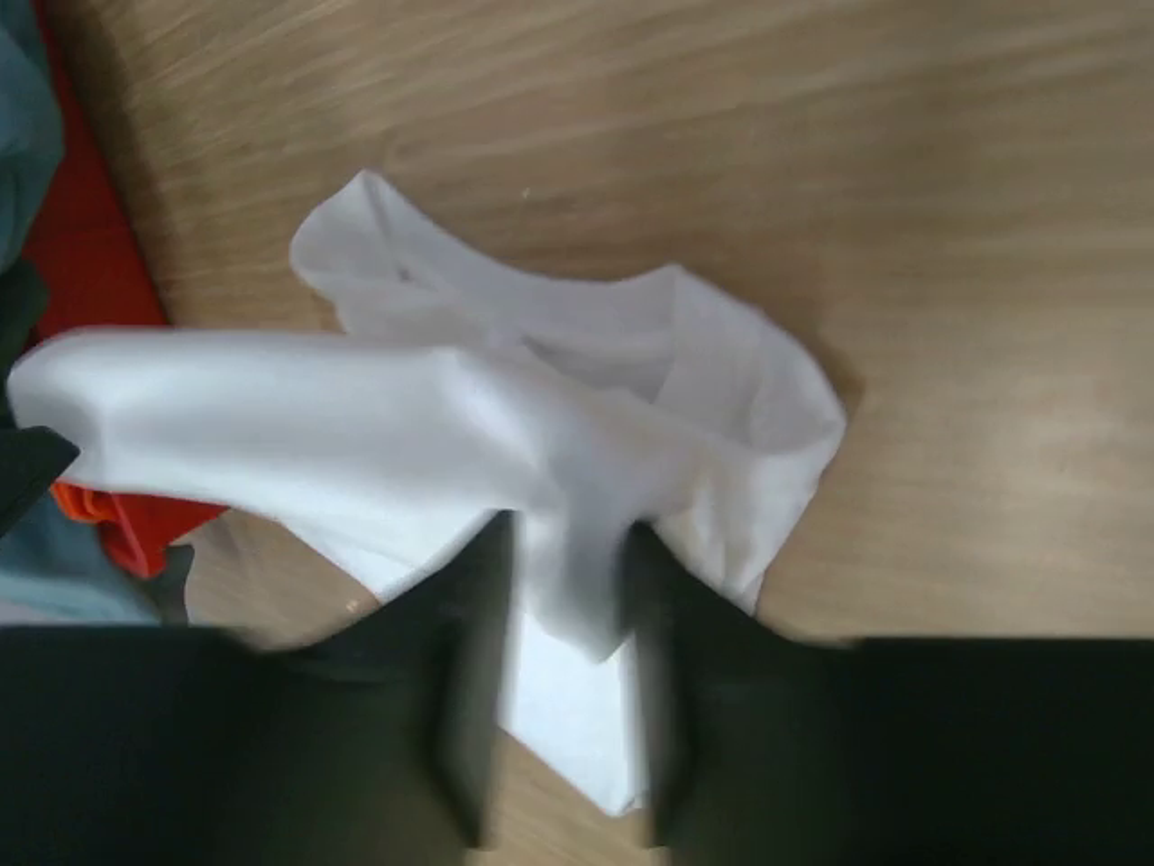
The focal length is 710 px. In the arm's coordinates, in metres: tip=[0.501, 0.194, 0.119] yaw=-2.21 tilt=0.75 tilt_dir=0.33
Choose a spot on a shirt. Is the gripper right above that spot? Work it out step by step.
Shirt: pixel (595, 361)
Where the gripper would land: (566, 517)
Error right in the image: about -0.052 m, after correcting for the viewing angle (in raw pixels, the point is right of the landing spot)
Error up in the image: about -0.002 m
Image right, in the arm's axes = (cos(yaw), sin(yaw)) = (cos(-2.21), sin(-2.21)) = (-0.597, -0.803)
Image up, in the arm's axes = (-sin(yaw), cos(yaw)) = (0.803, -0.597)
Move = error right * image right + error up * image up = -0.052 * (-0.597, -0.803) + (-0.002) * (0.803, -0.597) = (0.029, 0.043) m
Target = tip + move = (0.501, 0.194) + (0.029, 0.043) = (0.530, 0.237) m
Length of the move = sqrt(0.029^2 + 0.043^2) = 0.052 m
Lined up (within 0.02 m)? 0.052 >= 0.02, so no
